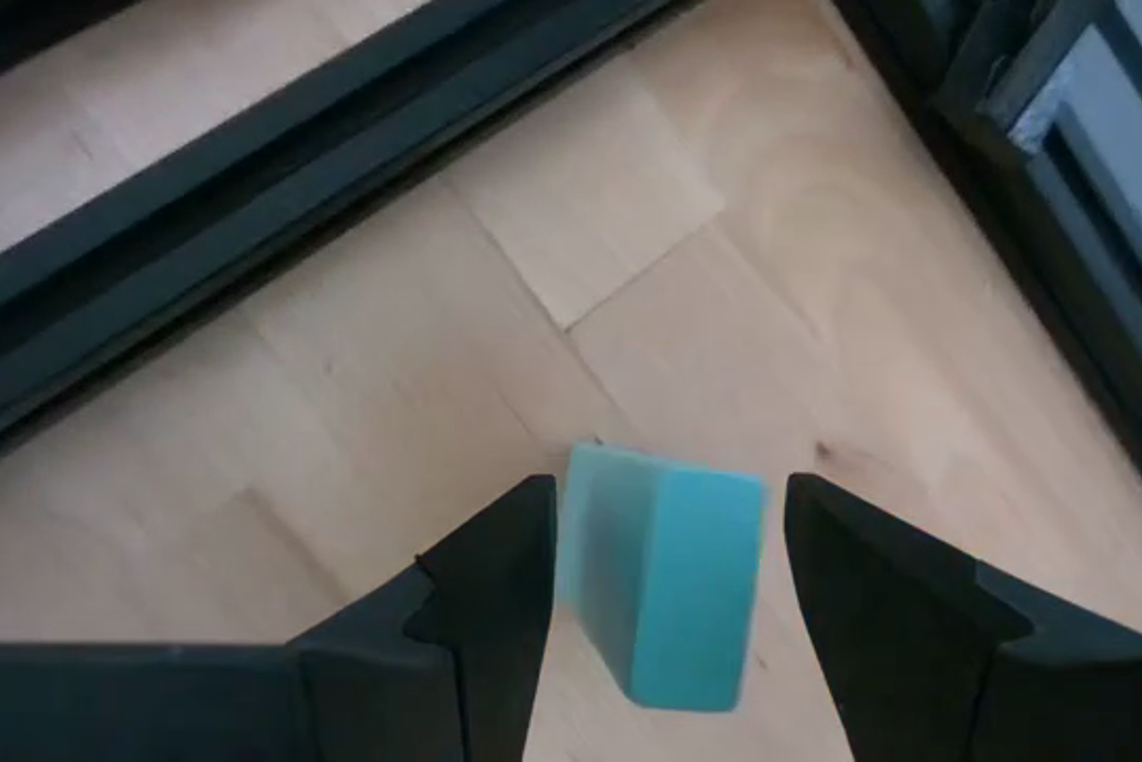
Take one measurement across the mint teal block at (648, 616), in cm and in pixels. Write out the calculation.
Actual size: about 2.9 cm
Edge pixels: (636, 701), (670, 462)
Apparent size = sqrt((670 - 636)^2 + (701 - 462)^2) = 241 px
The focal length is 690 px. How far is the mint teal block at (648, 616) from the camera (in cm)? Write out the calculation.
Depth = focal length * actual size / apparent size = 690 * 2.9 / 241 = 8.3 cm
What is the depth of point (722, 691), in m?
0.082
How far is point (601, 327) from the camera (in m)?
0.137
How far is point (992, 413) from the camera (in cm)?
16.1
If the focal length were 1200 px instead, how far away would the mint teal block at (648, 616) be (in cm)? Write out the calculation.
Depth = focal length * actual size / apparent size = 1200 * 2.9 / 241 = 14.4 cm
